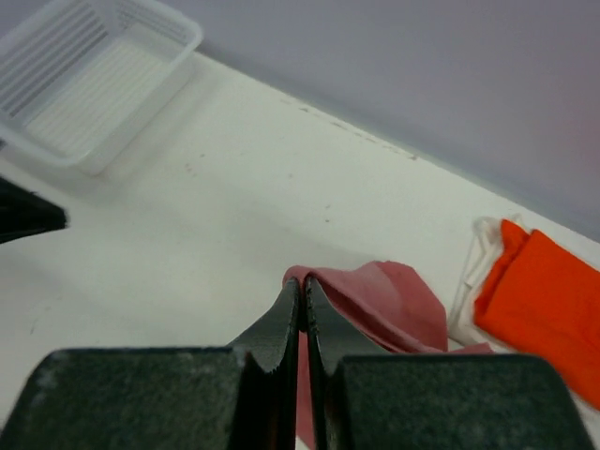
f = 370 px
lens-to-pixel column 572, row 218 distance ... 27 inches.
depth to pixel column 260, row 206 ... 25 inches.
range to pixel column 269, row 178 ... 26 inches.
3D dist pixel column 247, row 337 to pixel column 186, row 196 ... 23 inches.
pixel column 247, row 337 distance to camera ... 3 inches.
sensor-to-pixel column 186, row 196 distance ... 25 inches.
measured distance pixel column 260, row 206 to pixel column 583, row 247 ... 23 inches.
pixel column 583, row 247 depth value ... 26 inches.
